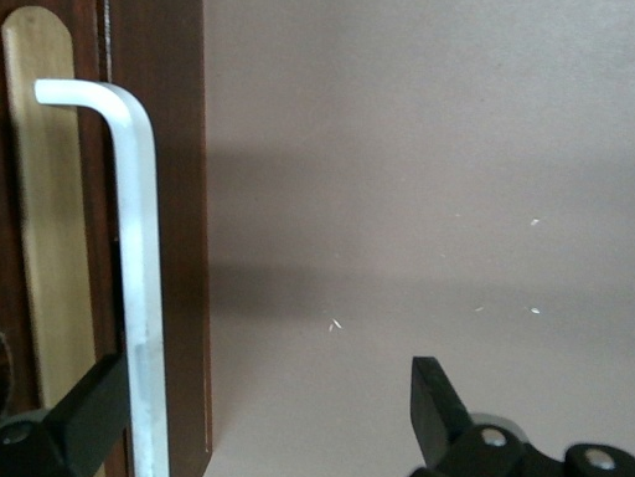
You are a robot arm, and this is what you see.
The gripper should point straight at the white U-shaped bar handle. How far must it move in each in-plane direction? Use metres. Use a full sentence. For the TCP to aim directly at the white U-shaped bar handle, the required in-plane correction is 0.040 m to the left and 0.088 m up.
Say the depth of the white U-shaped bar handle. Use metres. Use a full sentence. From where the picture was taken, the white U-shaped bar handle is about 0.140 m away.
